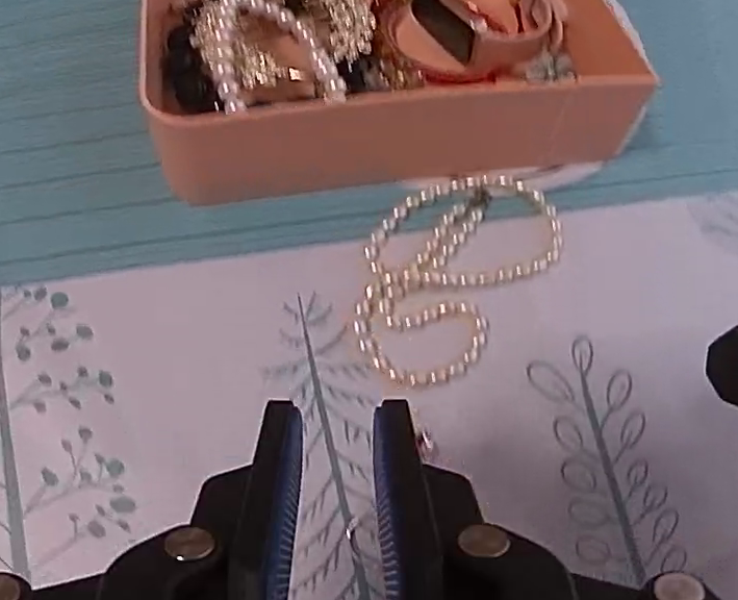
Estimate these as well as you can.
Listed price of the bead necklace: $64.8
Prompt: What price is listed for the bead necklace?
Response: The bead necklace is listed at $64.8.

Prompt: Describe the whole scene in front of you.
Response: My two dark gripper fingers reach over a pale surface printed with plant drawings, where a string of pearl-like beads lies in loops. Behind it, an open pinkish-orange box full of jewellery and other small items sits mostly on a blue-green area with thin lines.

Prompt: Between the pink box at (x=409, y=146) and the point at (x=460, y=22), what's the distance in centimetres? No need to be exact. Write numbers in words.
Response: seven centimetres

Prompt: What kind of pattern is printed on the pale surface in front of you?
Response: Leafy plant drawings

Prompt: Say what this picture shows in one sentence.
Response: It shows my gripper near a looped string of pearly beads, with an open pinkish box of jewellery behind it.

